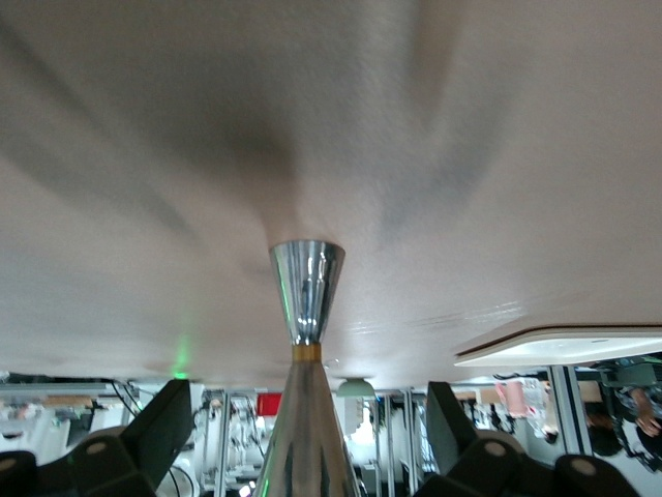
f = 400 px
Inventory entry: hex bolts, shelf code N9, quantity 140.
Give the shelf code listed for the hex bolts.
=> N9
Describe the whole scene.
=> A shiny double-ended metal jigger with a gold-coloured band stands at the centre against a pale surface, with dark gripper fingers on either side. The view appears upside down, and a white object with a brown edge is at the right. A cluttered room with metal frames, cables and a red item is blurred in the background.
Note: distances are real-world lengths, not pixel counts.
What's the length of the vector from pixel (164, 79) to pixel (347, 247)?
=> 124 millimetres
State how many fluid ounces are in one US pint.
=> 16 fluid ounces
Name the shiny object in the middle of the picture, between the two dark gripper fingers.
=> a metal jigger
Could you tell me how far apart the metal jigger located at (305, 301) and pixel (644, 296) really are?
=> 276 millimetres
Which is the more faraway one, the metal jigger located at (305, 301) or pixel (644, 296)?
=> pixel (644, 296)
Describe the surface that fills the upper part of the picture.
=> It is a smooth, pale, slightly glossy surface with soft shadows and reflections.
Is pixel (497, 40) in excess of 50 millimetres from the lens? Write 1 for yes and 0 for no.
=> 1
